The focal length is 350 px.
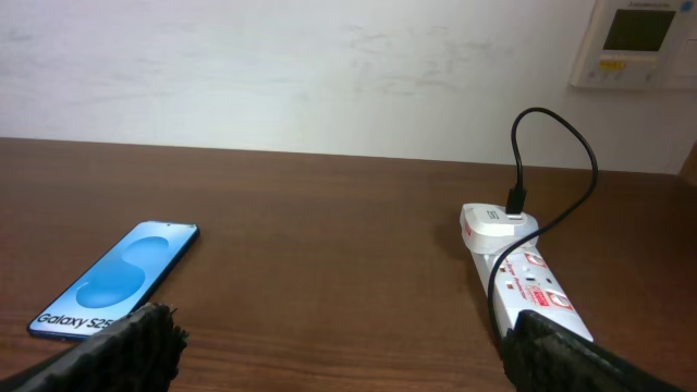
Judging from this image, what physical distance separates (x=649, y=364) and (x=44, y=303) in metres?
0.514

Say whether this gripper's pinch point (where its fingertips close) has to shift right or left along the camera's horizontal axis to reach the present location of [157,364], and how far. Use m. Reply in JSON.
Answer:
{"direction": "left", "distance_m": 0.045}

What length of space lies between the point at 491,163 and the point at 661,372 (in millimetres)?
398

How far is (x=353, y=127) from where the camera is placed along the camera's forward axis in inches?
23.82

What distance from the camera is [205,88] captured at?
0.584 meters

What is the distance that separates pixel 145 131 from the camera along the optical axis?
0.625m

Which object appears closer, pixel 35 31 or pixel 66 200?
pixel 66 200

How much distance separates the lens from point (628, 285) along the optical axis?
14.28 inches

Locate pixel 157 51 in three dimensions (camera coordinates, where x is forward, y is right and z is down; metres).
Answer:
(0.558, -0.299, -0.228)

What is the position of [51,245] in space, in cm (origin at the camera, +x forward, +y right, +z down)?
(37.9, -31.8, 5.5)

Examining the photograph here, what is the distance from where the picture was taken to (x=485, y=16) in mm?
514

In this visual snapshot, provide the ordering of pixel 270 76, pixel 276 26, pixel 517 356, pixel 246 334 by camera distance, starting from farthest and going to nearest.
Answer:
pixel 270 76 > pixel 276 26 > pixel 246 334 > pixel 517 356

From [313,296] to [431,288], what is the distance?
0.117 metres

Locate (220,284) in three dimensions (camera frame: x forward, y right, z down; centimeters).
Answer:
(33.9, -12.0, 8.6)

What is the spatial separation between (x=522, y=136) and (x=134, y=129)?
677 mm

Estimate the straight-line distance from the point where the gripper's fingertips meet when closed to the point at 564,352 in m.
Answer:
0.051

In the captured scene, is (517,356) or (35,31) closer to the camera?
(517,356)

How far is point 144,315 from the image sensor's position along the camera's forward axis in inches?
3.27

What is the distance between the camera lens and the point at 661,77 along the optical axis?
0.529m

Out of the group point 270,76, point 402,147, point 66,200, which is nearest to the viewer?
point 66,200

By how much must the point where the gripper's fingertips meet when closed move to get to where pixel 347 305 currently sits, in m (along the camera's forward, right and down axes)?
(0.228, 0.003, 0.066)

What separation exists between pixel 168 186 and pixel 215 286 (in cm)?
23.3

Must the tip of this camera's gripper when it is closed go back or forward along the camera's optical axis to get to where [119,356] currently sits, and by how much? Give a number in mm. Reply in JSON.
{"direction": "back", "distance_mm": 23}

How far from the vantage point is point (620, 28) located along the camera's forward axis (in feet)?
1.636

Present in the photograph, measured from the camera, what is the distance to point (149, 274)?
0.336m

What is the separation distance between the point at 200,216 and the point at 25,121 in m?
0.461

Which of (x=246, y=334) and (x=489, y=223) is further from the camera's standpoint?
(x=489, y=223)
